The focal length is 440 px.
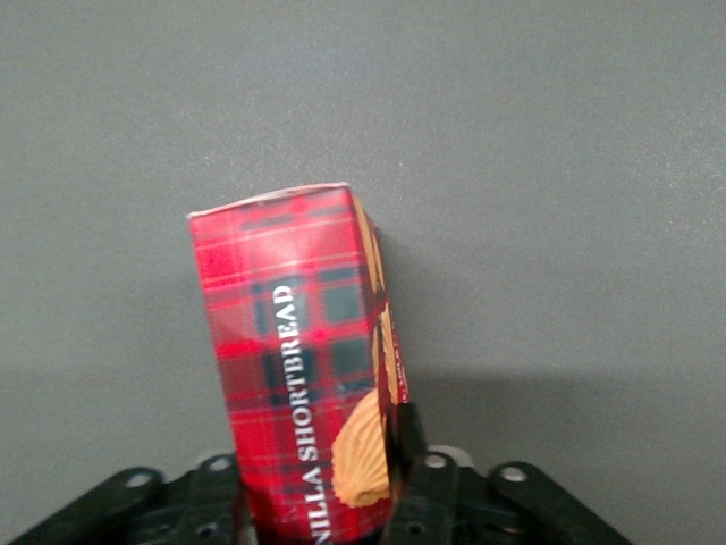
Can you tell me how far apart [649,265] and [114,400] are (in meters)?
0.258

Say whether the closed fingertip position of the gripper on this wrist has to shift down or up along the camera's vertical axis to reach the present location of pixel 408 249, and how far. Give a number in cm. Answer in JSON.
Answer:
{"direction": "up", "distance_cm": 6.6}

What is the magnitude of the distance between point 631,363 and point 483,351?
6.8 cm

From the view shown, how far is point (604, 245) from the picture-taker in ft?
0.663

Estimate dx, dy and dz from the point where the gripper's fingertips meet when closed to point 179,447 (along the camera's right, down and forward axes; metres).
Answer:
(-0.075, 0.027, 0.042)

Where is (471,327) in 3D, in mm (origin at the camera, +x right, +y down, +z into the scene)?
(49, 23, 203)

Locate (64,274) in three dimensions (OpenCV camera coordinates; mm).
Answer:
(-143, -2, 206)

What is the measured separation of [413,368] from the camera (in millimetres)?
204

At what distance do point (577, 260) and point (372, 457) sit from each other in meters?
0.143

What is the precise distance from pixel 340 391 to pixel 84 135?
7.30 inches

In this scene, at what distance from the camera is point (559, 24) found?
20.3cm

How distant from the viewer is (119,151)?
0.675 ft

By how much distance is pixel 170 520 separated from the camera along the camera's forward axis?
0.330 ft

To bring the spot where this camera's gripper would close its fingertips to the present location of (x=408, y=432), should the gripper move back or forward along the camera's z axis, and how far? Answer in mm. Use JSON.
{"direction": "back", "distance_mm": 32}

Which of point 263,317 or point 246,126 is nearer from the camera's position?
point 263,317

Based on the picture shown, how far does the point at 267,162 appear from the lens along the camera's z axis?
20.5 centimetres

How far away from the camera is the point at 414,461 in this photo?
0.381 ft

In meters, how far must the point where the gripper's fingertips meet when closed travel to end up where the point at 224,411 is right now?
0.069

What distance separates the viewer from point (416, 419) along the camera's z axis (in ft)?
0.461

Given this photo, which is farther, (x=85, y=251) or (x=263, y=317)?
(x=85, y=251)

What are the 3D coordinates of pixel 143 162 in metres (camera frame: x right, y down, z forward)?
(-0.105, -0.054, 0.206)

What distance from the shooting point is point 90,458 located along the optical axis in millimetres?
206

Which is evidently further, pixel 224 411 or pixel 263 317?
pixel 224 411

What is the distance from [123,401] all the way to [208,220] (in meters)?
0.142

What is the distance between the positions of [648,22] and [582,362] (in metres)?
0.160
